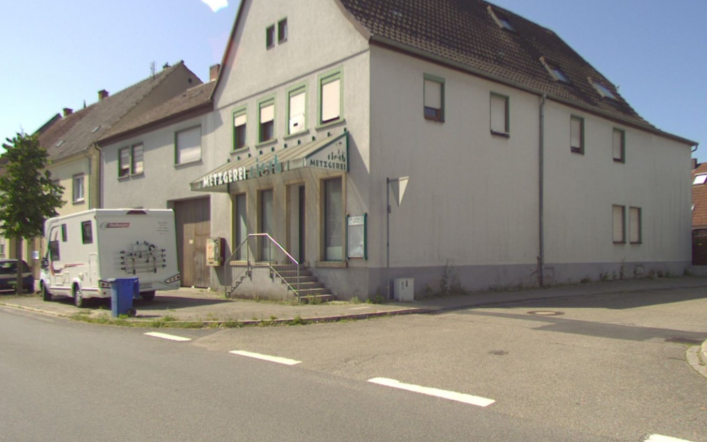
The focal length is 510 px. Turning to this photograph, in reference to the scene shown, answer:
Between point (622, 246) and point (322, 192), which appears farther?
point (622, 246)

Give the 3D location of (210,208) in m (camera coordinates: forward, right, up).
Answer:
(20.31, -5.52, 0.44)

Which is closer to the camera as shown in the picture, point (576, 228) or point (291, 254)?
point (291, 254)

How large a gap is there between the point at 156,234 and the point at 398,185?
762cm

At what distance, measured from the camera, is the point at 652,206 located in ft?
75.0

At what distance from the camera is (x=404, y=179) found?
1324cm

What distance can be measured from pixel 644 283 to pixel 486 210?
920 cm

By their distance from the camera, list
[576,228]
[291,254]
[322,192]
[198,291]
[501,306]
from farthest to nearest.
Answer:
[198,291] → [576,228] → [291,254] → [322,192] → [501,306]

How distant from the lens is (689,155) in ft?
83.3

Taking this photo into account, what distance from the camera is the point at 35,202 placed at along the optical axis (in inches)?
844

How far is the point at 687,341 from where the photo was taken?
770 centimetres

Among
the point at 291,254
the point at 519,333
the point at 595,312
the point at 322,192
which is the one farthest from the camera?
the point at 291,254

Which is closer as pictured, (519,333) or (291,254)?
(519,333)

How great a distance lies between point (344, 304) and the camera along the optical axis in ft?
44.3

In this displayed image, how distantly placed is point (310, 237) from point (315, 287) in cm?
157

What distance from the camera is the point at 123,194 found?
2548 centimetres

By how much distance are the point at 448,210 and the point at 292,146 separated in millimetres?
5230

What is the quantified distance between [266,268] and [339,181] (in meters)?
3.20

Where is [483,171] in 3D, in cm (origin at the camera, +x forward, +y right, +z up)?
(1638, 416, 153)

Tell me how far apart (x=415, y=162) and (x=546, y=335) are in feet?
24.0

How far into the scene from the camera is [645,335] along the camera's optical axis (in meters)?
8.07

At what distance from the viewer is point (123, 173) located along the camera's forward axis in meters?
26.1

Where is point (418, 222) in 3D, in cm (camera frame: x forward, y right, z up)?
(1470, 188, -5)
